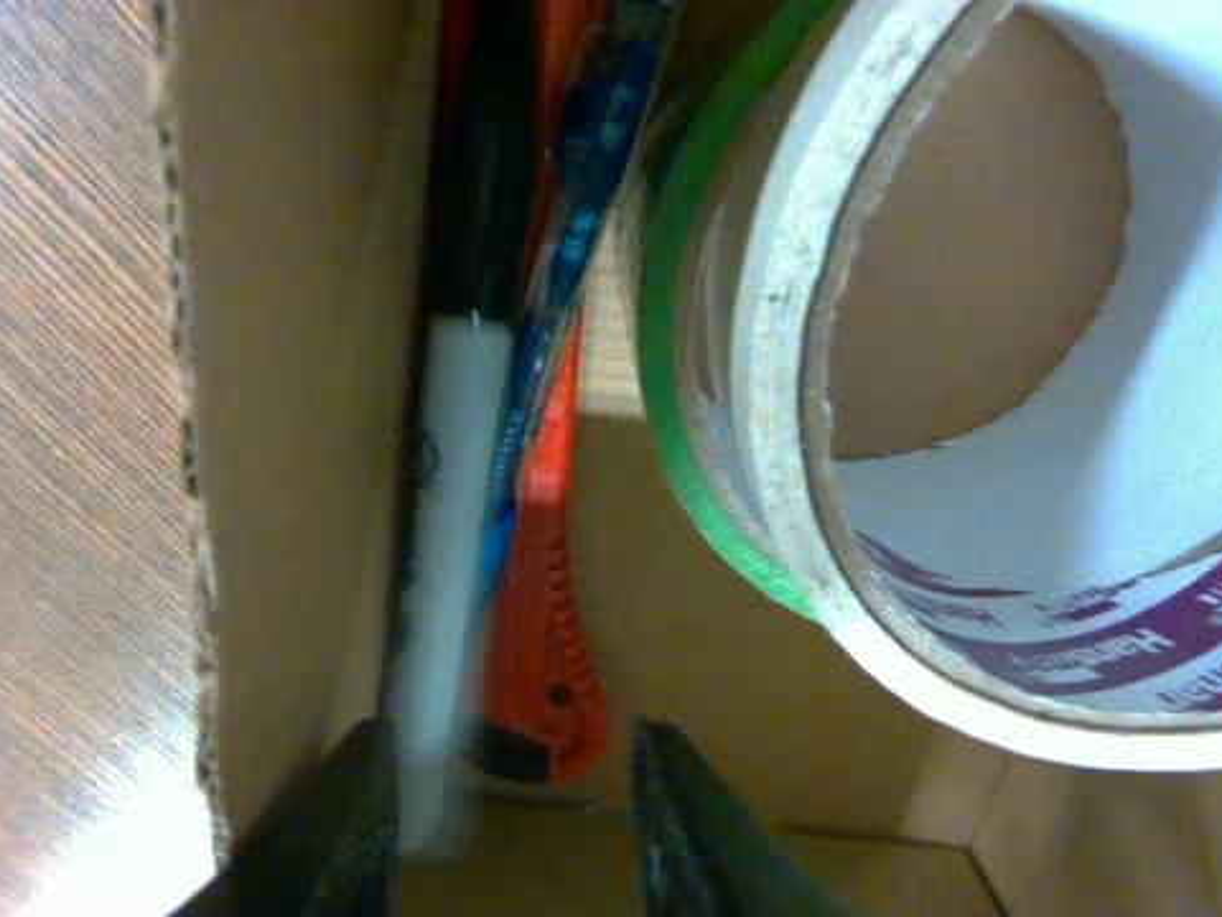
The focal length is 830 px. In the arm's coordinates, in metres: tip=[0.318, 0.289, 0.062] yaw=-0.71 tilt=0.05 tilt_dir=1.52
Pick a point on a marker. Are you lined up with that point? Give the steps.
Marker: pixel (492, 151)
Spot straight below the gripper: (529, 519)
Error right in the image ≈ -0.006 m
Error up in the image ≈ 0.064 m
Image right, in the arm's axes = (cos(yaw), sin(yaw)) = (cos(-0.71), sin(-0.71)) = (0.758, -0.652)
Image up, in the arm's axes = (-sin(yaw), cos(yaw)) = (0.652, 0.758)
Move = error right × image right + error up × image up = -0.006 × (0.758, -0.652) + 0.064 × (0.652, 0.758) = (0.037, 0.052) m
Target = tip + move = (0.318, 0.289) + (0.037, 0.052) = (0.355, 0.341) m
Distance to move = √(0.037² + 0.052²) = 0.064 m
Lined up (within 0.02 m)? 0.064 ≥ 0.02, so no
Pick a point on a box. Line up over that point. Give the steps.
Box: pixel (940, 826)
Spot straight below the gripper: (529, 519)
Error right in the image ≈ 0.095 m
Error up in the image ≈ -0.083 m
Image right, in the arm's axes = (cos(yaw), sin(yaw)) = (cos(-0.71), sin(-0.71)) = (0.758, -0.652)
Image up, in the arm's axes = (-sin(yaw), cos(yaw)) = (0.652, 0.758)
Move = error right × image right + error up × image up = 0.095 × (0.758, -0.652) + (-0.083) × (0.652, 0.758) = (0.018, -0.125) m
Target = tip + move = (0.318, 0.289) + (0.018, -0.125) = (0.336, 0.164) m
Distance to move = √(0.018² + (-0.125)²) = 0.126 m
Already lined up (within 0.02 m)? 0.126 ≥ 0.02, so no
